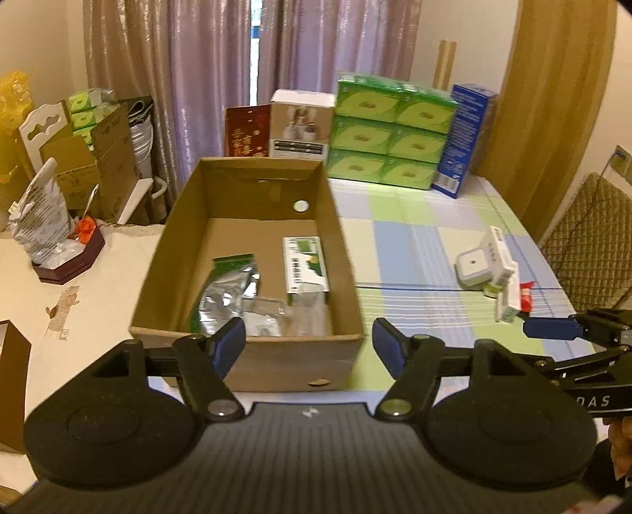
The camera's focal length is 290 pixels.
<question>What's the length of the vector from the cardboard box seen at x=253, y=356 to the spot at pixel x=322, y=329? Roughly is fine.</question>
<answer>~0.12m</answer>
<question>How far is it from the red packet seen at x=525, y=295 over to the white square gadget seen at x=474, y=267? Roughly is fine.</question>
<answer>~0.12m</answer>
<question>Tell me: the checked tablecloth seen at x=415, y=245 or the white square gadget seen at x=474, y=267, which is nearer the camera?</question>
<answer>the white square gadget</answer>
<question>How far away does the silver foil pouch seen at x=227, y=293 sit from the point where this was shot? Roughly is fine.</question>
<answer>~0.36m</answer>
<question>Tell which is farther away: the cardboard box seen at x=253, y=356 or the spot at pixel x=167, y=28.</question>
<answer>the spot at pixel x=167, y=28</answer>
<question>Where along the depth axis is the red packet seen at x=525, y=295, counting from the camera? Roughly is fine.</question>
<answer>~0.42m</answer>
